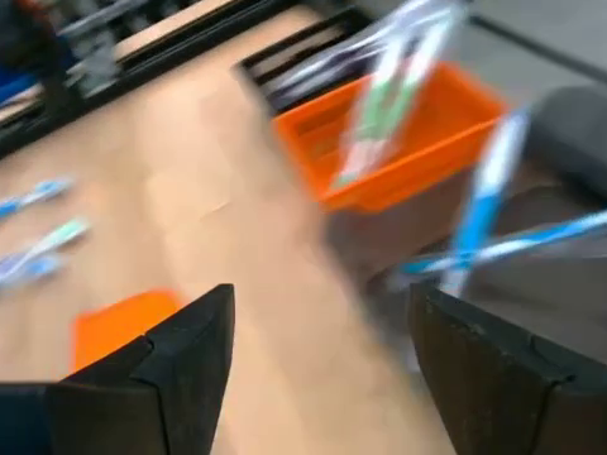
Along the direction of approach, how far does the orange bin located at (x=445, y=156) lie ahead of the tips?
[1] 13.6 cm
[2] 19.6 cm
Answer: 2
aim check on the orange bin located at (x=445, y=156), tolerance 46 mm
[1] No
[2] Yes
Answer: 1
